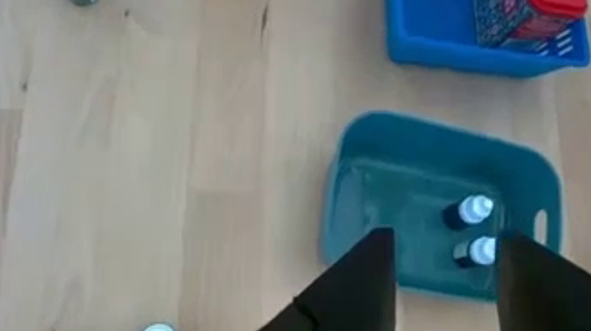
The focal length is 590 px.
Q1. Judging from the image, how far is pixel (283, 208) from pixel (176, 272)?
a. 4 centimetres
b. 8 centimetres
A1. b.

Q2. camera to pixel (283, 208) distance pls
a. 10 centimetres
b. 20 centimetres
c. 75 centimetres
d. 39 centimetres
A2. d.

Q3. For this image, determine the depth of pixel (234, 38).
a. 21 centimetres
b. 41 centimetres
A3. b.

Q4. Checking: how far is pixel (296, 254) from my camera right now?
a. 23 centimetres
b. 38 centimetres
A4. b.

